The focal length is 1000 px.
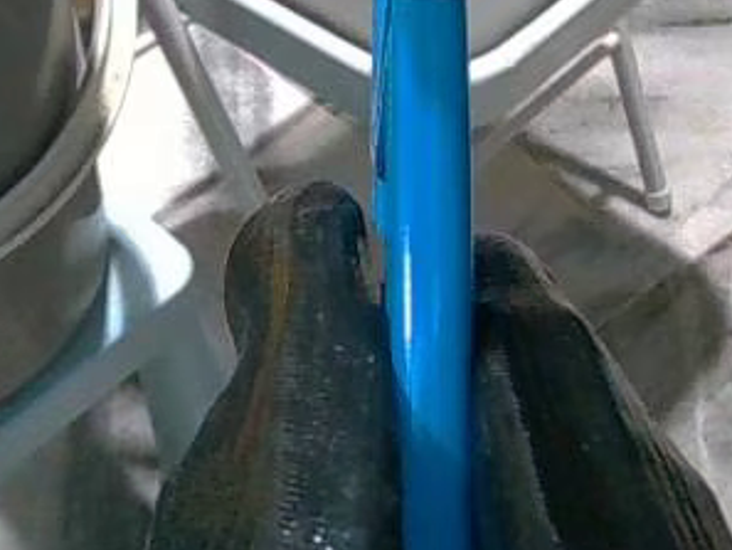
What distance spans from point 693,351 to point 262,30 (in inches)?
20.97

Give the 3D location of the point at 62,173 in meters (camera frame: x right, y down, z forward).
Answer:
(-0.136, -0.045, 0.439)

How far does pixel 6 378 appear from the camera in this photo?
53.6 centimetres

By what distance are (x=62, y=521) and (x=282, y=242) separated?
2.610 feet

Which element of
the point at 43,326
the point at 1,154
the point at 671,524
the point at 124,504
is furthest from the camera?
the point at 124,504

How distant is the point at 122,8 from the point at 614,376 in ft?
1.461

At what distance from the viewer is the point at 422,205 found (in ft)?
0.239

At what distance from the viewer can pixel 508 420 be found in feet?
0.213

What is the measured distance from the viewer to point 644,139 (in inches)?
37.73

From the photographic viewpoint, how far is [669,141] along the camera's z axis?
3.486 feet

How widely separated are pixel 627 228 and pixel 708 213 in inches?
3.38

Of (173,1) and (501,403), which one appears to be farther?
(173,1)

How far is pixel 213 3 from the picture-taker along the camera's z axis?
0.607 metres

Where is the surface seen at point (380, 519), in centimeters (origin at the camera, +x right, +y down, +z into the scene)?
(0.1, 1.4, 5.8)

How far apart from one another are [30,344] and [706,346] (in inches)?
24.57

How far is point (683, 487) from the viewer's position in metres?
0.064

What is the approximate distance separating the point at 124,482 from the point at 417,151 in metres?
0.806

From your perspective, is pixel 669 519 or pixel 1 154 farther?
pixel 1 154

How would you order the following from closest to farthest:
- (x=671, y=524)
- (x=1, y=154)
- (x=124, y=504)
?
(x=671, y=524) → (x=1, y=154) → (x=124, y=504)

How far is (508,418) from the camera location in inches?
2.56

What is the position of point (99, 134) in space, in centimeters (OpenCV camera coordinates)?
(-12.4, -6.5, 45.6)

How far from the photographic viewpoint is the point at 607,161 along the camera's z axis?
3.421 ft
